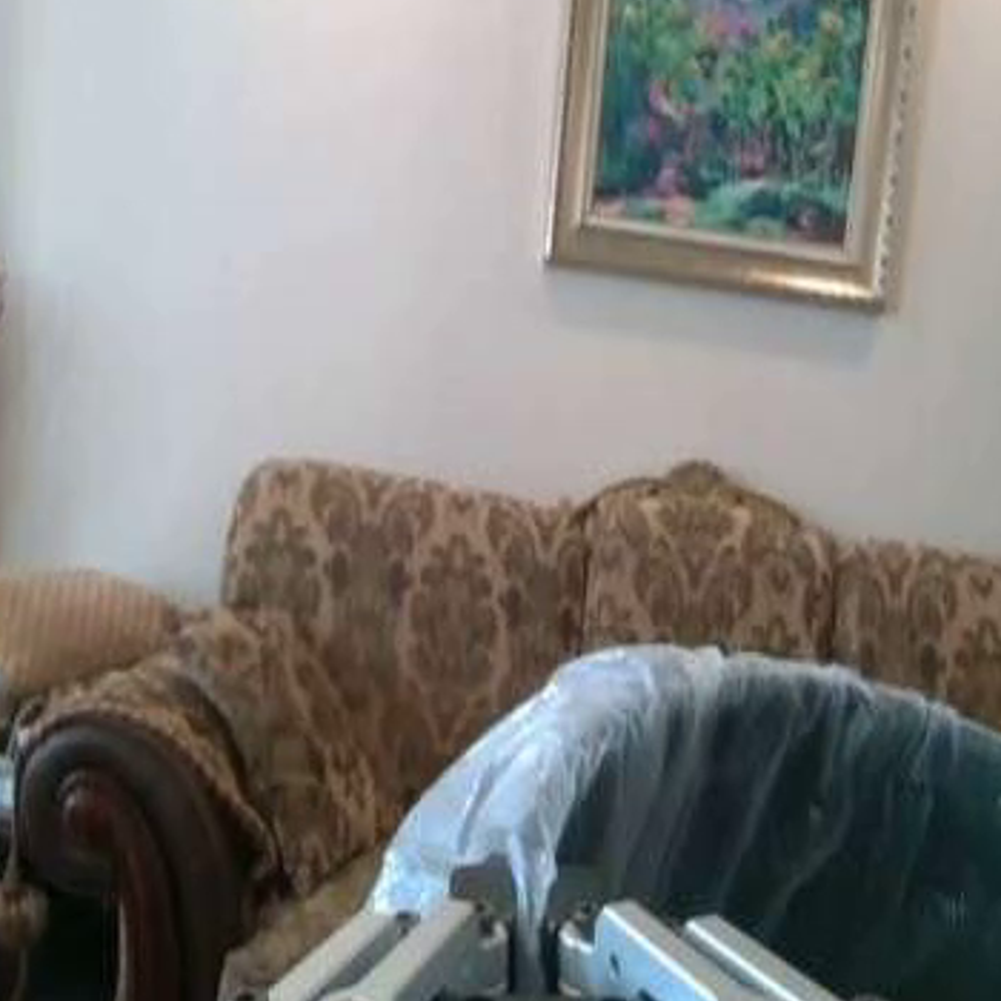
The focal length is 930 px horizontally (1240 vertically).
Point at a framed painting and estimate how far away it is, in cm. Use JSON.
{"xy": [736, 84], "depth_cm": 218.8}
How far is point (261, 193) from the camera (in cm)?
222.7
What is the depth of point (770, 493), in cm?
225.0
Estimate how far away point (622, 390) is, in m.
2.244
